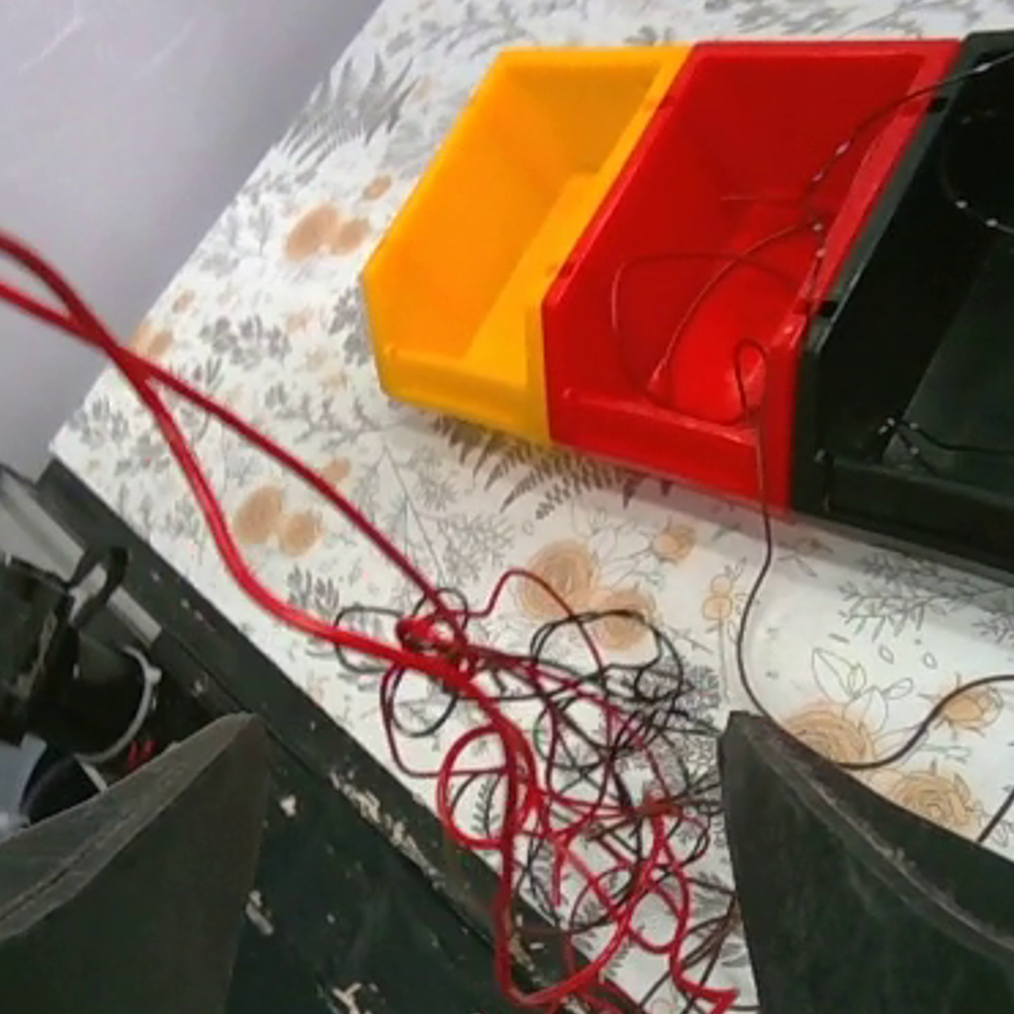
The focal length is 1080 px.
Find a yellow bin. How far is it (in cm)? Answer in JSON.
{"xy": [479, 244], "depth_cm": 55.8}
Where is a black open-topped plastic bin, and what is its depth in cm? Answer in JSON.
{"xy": [1012, 367], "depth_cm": 40.4}
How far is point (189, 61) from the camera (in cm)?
78.3
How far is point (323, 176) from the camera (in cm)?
73.8
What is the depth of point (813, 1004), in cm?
10.4
